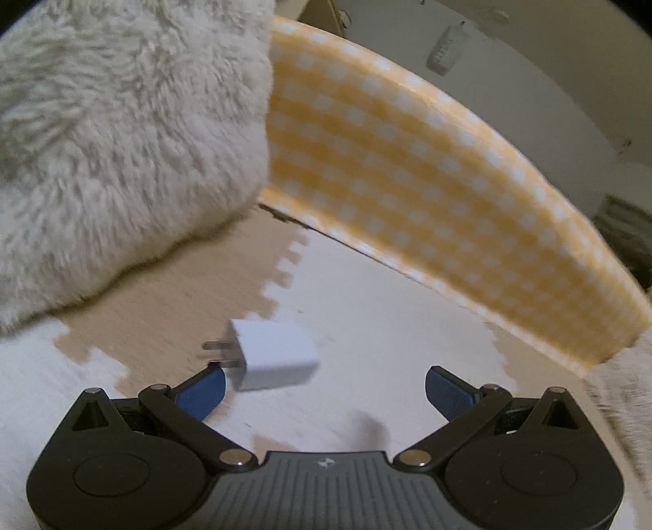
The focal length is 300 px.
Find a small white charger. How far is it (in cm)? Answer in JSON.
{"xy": [265, 354], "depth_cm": 15.4}
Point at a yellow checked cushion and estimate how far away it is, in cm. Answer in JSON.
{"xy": [381, 162], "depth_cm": 32.0}
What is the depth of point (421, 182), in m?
0.32
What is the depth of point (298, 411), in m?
0.16
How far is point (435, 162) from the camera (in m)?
0.30
